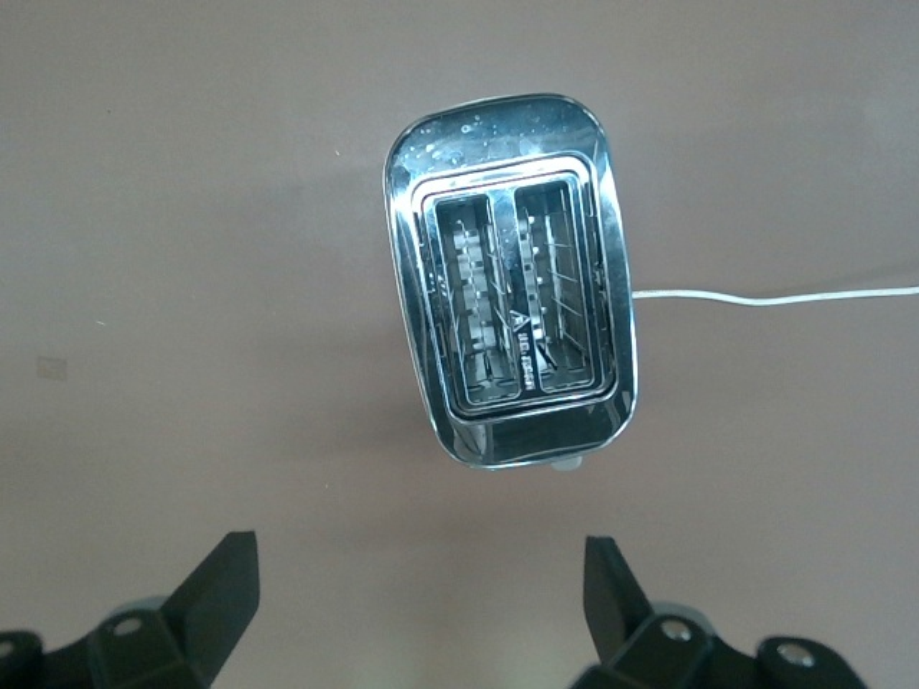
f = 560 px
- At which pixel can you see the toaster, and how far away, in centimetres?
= (510, 286), 37.5 centimeters
